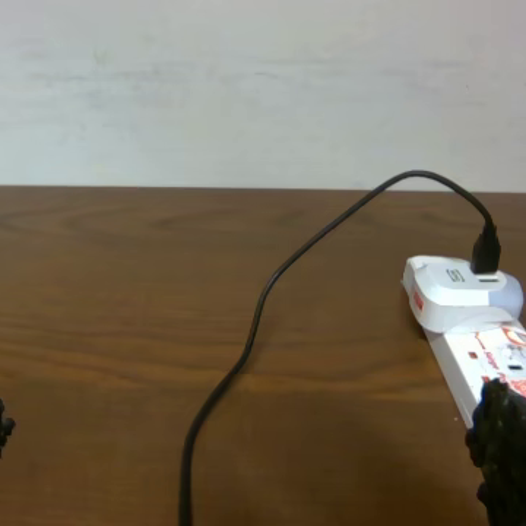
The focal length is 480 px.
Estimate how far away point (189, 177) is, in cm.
62.2
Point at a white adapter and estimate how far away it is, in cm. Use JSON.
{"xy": [466, 306], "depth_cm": 32.0}
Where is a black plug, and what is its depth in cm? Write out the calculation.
Location: (485, 254)
Edges: (482, 273), (491, 224)
Size in the image = sqrt((491 - 482)**2 + (273 - 224)**2) = 50 px
Physical size ~ 3.5 cm
Depth = focal length * physical size / size in the image = 480 * 3.5 / 50 = 33.6 cm
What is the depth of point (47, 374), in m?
0.34
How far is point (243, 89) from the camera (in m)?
0.56
